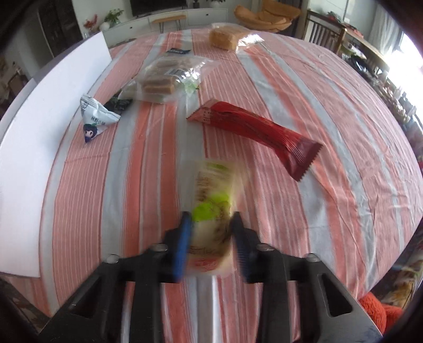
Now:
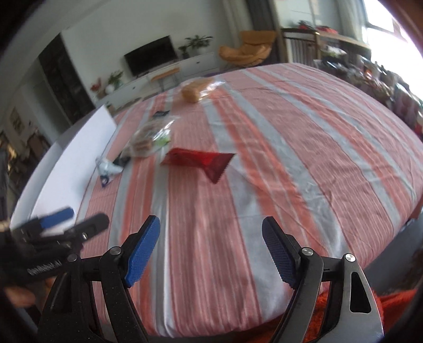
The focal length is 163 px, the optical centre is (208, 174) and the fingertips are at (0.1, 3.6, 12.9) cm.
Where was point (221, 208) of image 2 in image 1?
[289, 211]
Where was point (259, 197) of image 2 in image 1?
[328, 204]
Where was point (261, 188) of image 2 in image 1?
[330, 192]
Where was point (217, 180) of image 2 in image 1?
[301, 176]
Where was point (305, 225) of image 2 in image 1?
[357, 242]
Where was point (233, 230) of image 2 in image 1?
[304, 244]
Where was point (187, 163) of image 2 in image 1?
[248, 132]
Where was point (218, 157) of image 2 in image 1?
[302, 142]
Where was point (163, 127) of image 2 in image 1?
[193, 67]
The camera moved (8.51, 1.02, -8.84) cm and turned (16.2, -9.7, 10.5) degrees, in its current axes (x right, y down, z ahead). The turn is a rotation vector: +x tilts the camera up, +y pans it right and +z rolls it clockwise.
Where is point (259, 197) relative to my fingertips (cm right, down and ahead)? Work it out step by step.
In image 1: (328, 204)
Lens distortion: too large to triangulate
Depth ≈ 18.8 cm
Right of the camera ≈ 6.1 cm
Down from the camera ≈ 2.8 cm
From the fingertips = (right, down, depth) − fingertips = (6.1, 2.8, 18.8) − (0.1, 3.6, 12.9) = (6.0, -0.8, 5.9) cm
Between the fingers? no
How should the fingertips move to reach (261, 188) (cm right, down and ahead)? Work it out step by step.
In image 1: (330, 192)
Lens distortion: too large to triangulate
Depth ≈ 19.5 cm
Right of the camera ≈ 6.6 cm
Down from the camera ≈ 1.7 cm
From the fingertips = (right, down, depth) − fingertips = (6.6, 1.7, 19.5) − (0.1, 3.6, 12.9) = (6.5, -1.9, 6.6) cm
Between the fingers? no
